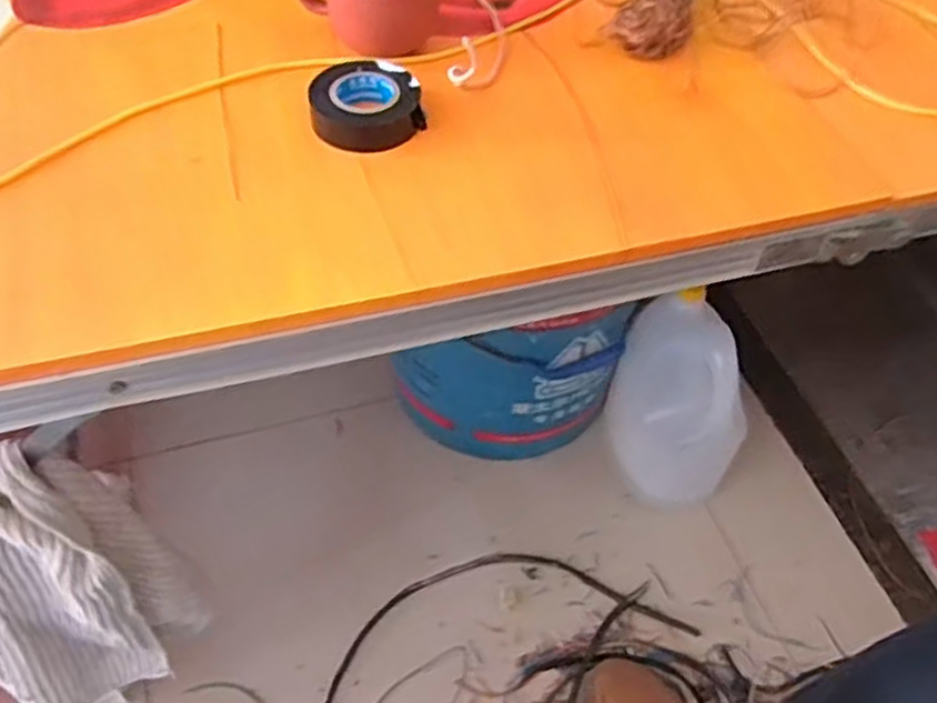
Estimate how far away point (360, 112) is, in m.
0.446
